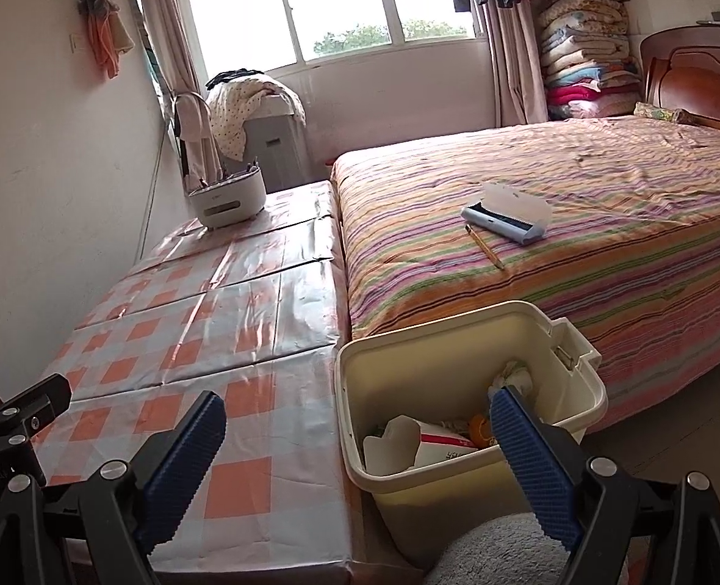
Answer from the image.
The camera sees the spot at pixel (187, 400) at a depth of 36.7 cm.
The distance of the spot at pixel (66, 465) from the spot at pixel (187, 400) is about 17.8 cm.
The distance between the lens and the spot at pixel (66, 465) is 29.2 cm.
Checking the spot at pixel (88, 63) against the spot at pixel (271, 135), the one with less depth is the spot at pixel (88, 63).
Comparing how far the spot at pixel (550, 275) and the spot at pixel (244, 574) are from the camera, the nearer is the spot at pixel (244, 574).
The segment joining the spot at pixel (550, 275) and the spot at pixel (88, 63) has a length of 157.5 cm.
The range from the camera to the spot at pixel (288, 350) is 41.5 cm.
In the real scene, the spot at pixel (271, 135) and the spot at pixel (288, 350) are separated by 205.4 cm, point to point.
